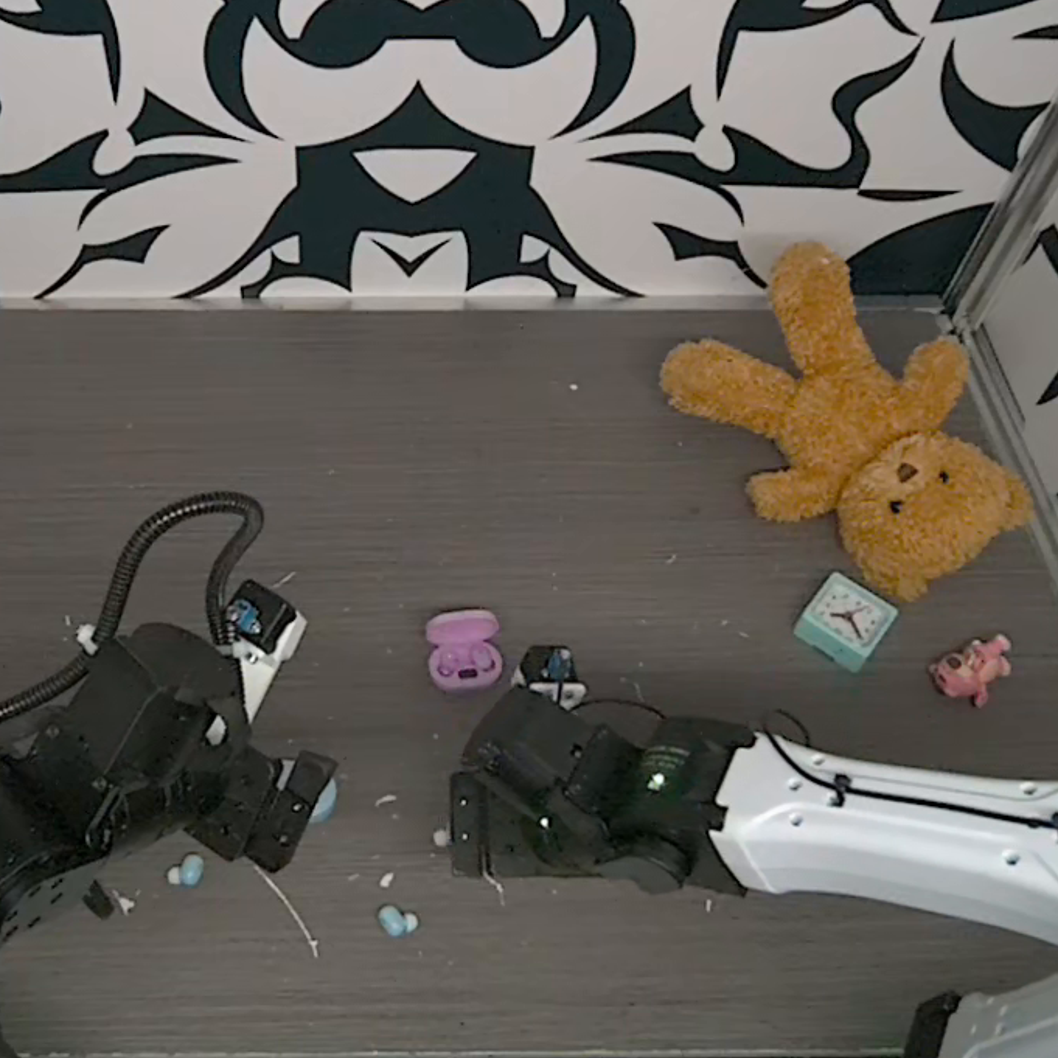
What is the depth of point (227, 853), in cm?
66.3
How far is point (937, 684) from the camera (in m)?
0.960
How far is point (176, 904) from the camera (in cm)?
85.7
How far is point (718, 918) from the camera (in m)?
0.858
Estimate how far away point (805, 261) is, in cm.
107.2
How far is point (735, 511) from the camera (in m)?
1.080
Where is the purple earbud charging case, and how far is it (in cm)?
(462, 640), 98.4 cm
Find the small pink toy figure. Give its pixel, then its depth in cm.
(968, 670), 94.8 cm
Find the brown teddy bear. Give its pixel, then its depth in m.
(920, 502), 0.983 m
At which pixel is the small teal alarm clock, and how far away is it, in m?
(845, 620), 0.986 m
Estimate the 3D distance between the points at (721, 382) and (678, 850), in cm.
58.3
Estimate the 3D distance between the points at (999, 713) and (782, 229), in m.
0.521
